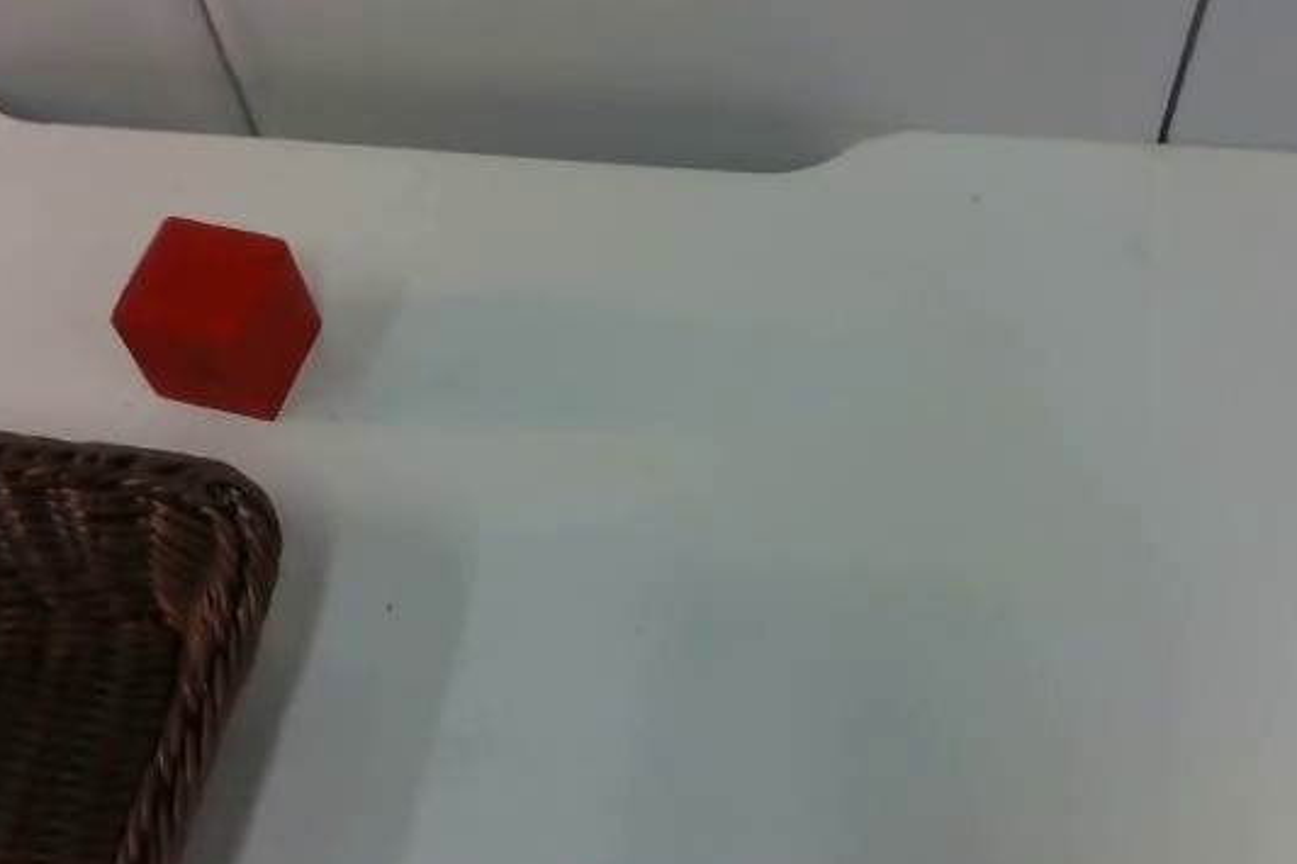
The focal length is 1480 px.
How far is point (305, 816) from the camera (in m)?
0.486
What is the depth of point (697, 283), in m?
0.589
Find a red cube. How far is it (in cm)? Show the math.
Location: (217, 320)
Edges: (122, 293), (315, 342)
Apparent size = √((315 - 122)² + (342 - 293)²) = 199 px
Actual size ≈ 7.1 cm
Distance = focal length · actual size / apparent size = 1480 · 7.1 / 199 = 52.8 cm
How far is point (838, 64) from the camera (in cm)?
60.3
